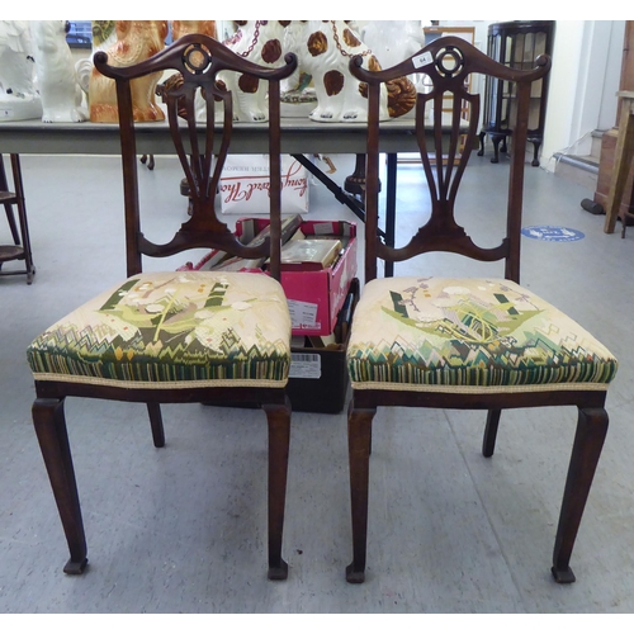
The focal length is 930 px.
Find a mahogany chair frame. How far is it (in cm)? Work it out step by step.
Pixel: (189, 236)
Edges: (83, 571), (208, 38)
Apparent size = √((208 - 83)² + (571 - 38)²) = 547 px
Actual size ≈ 106.7 cm
Depth = focal length · actual size / apparent size = 930 · 106.7 / 547 = 181.4 cm
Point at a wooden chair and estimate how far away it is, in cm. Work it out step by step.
Pixel: (176, 304)
Edges: (81, 571), (218, 46)
Apparent size = √((218 - 81)² + (571 - 46)²) = 543 px
Actual size ≈ 94.2 cm
Depth = focal length · actual size / apparent size = 930 · 94.2 / 543 = 161.3 cm
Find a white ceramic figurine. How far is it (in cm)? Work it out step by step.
Pixel: (56, 72)
Edges: (46, 20), (66, 121)
Apparent size = √((66 - 46)² + (121 - 20)²) = 103 px
Actual size ≈ 23.1 cm
Depth = focal length · actual size / apparent size = 930 · 23.1 / 103 = 208.6 cm
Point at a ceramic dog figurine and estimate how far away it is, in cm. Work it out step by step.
Pixel: (335, 71)
Edges: (291, 22), (388, 118)
Apparent size = √((388 - 291)² + (118 - 22)²) = 136 px
Actual size ≈ 30.5 cm
Depth = focal length · actual size / apparent size = 930 · 30.5 / 136 = 208.6 cm
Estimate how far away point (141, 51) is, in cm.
201.6
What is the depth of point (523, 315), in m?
1.64
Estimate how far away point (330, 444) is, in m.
2.05
